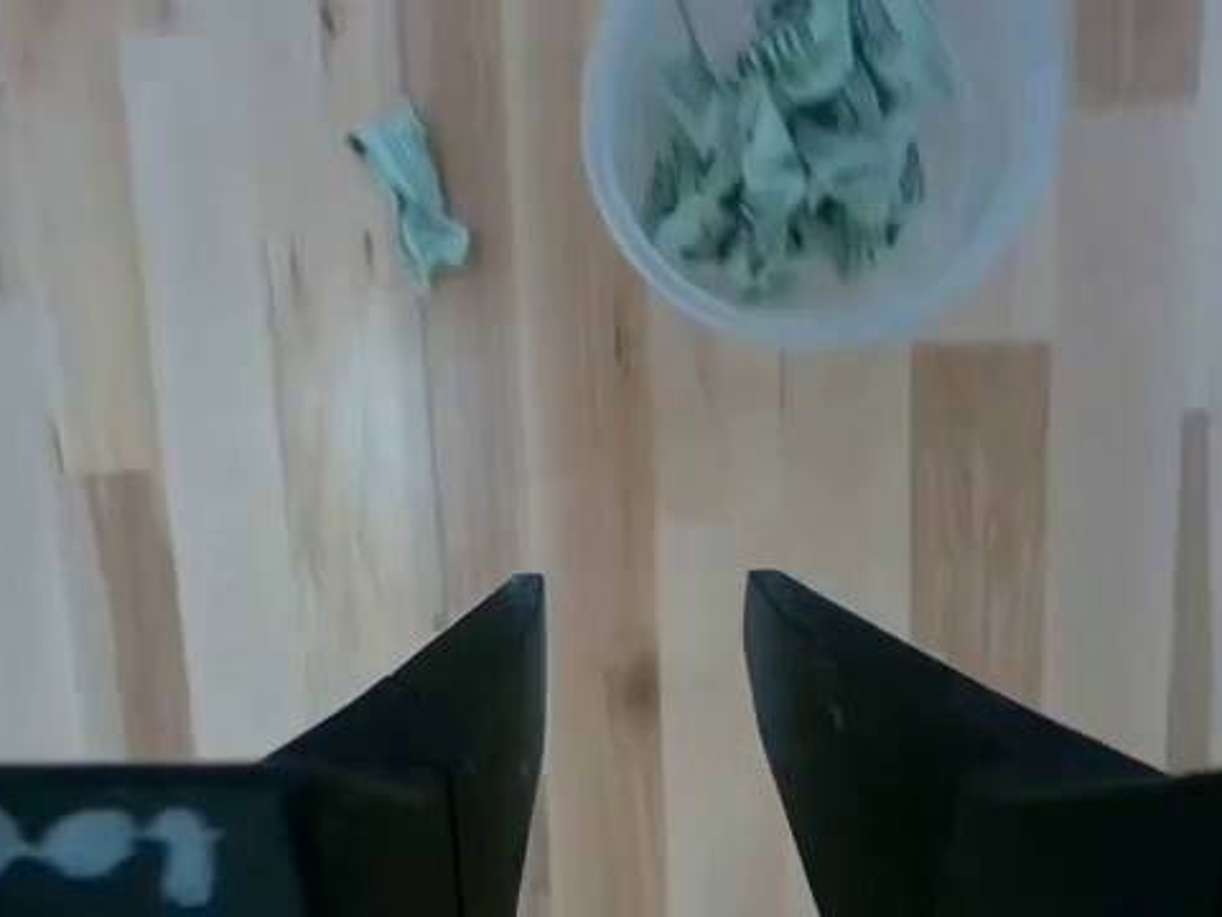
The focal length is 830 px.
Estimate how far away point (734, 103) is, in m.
0.203
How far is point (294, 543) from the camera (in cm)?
29.6
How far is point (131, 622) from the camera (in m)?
0.303
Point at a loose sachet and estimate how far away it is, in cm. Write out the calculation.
Pixel: (411, 184)
Edge pixels: (378, 115), (451, 267)
Size in pixels = √((451 − 378)² + (267 − 115)²) = 169 px
Real size ≈ 5.8 cm
Depth = focal length × real size ÷ size in pixels = 830 × 5.8 ÷ 169 = 28.5 cm
